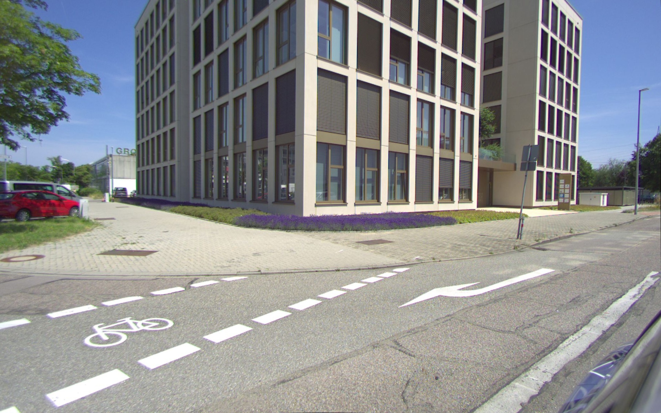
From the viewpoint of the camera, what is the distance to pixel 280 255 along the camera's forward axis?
875cm

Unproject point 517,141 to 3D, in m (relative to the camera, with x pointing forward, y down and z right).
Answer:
(35.84, -6.14, 20.09)

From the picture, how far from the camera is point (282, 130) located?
1817cm

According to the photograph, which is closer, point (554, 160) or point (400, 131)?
point (400, 131)

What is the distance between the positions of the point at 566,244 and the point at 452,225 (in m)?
5.00

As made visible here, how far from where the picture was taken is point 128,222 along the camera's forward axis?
51.0 feet

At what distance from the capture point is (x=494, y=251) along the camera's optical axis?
34.1 ft

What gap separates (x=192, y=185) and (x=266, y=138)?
12794 millimetres

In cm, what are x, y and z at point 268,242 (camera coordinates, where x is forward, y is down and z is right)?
(1046, 118, -176)

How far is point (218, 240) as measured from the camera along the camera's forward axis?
10748 mm

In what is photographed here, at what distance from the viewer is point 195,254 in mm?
8599

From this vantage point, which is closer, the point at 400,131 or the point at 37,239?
the point at 37,239

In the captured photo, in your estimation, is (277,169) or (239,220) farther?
(277,169)

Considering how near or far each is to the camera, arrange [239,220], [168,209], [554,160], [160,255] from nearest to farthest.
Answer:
[160,255] → [239,220] → [168,209] → [554,160]

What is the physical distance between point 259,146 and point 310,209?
5573 mm

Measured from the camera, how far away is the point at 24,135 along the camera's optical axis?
1152cm

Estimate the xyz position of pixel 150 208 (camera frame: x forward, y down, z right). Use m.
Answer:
(25.51, 0.42, -13.12)

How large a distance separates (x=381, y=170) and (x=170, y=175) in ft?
78.8

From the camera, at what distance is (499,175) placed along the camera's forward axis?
37386 mm

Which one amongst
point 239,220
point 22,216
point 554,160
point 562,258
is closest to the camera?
point 562,258

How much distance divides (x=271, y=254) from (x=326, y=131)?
9.78 m

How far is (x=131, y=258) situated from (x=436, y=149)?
20.1 metres

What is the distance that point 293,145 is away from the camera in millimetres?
18144
